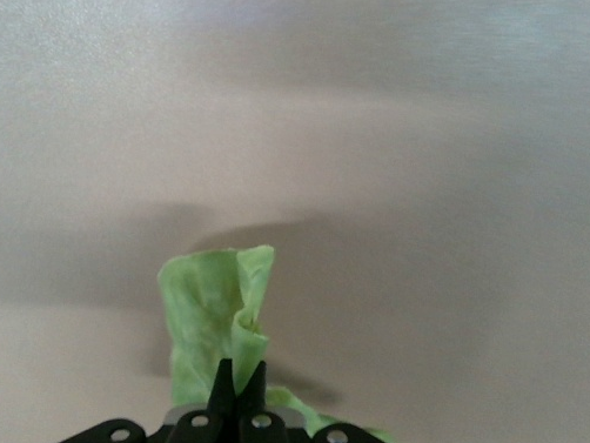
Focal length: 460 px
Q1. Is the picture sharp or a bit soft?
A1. It is a bit soft and grainy, with little fine detail visible.

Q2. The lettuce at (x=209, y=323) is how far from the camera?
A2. roughly 6.4 in

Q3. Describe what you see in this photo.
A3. A black gripper at the bottom of the view is holding a thin, crinkled piece of something light green that looks like a lettuce leaf. Behind it is a plain greyish-beige surface with soft shadows across it. Nothing else stands out in the scene.

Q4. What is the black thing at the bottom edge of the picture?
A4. The gripper's jaws

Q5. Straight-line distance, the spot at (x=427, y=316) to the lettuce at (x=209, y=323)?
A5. roughly 4.4 in

